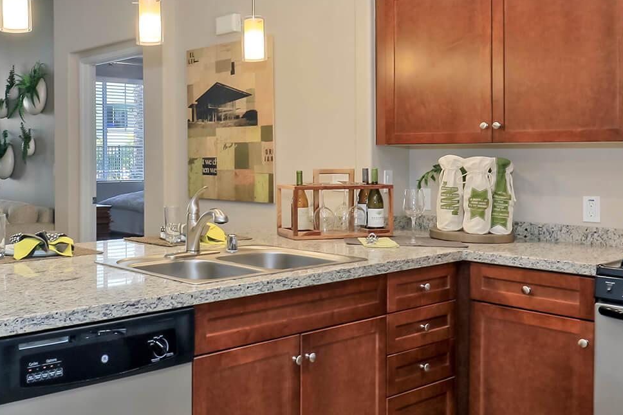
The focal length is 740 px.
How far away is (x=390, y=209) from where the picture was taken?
11.9 feet

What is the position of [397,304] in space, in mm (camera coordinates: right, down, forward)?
(291, 349, 2916)

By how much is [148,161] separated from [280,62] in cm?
132

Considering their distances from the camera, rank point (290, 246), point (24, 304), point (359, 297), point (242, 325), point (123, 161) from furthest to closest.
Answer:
point (123, 161) → point (290, 246) → point (359, 297) → point (242, 325) → point (24, 304)

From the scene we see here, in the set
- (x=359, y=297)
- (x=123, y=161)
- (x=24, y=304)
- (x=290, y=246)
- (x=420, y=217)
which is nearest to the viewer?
(x=24, y=304)

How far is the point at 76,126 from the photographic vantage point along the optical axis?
5.53 metres

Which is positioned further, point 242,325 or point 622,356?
point 622,356

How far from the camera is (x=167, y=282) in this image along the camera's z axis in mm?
2236

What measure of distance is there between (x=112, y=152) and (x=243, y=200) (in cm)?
485

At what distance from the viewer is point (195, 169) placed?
15.3 ft

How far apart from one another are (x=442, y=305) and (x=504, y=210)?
585 millimetres

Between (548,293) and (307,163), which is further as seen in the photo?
(307,163)

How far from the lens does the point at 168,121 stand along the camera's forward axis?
15.5 feet

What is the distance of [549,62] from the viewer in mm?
3216

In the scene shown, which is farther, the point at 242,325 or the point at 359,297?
the point at 359,297

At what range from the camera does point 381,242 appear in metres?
3.31

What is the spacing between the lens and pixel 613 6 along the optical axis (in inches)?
120

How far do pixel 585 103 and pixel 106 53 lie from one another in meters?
3.44

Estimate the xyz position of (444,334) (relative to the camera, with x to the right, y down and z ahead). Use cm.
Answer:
(49, 50, 318)

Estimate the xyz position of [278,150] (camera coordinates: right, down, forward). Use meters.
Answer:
(-0.20, -0.32, 4.19)

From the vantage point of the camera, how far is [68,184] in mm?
5616

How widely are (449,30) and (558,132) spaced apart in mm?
672

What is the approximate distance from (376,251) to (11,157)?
179 inches
